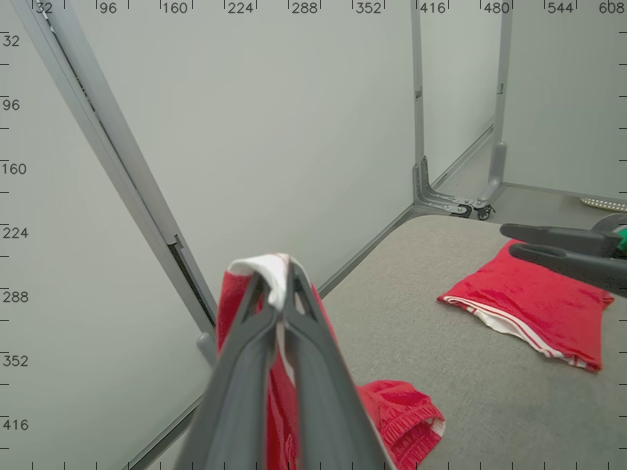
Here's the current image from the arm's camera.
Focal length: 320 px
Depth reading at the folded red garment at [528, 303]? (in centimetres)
About 51.1 cm from the camera.

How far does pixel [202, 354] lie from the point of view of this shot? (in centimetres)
Roughly 75.2 cm from the viewpoint.

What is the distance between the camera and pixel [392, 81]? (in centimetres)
Somewhere near 103.8 cm.

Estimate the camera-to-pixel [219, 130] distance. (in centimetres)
Depth: 64.1 cm.

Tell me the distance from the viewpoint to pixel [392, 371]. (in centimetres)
Approximately 46.0 cm.

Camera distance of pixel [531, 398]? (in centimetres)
Somewhere near 41.0 cm.

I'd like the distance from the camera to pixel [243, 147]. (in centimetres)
Somewhere near 69.4 cm.

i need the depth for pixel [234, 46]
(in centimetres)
Depth: 61.2 cm.

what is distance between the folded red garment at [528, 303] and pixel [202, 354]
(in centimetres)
About 65.9 cm, straight-line.

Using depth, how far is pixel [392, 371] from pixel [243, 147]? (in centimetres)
Best guess: 52.0 cm.

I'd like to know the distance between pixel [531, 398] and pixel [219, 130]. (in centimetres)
Somewhere around 65.7 cm.

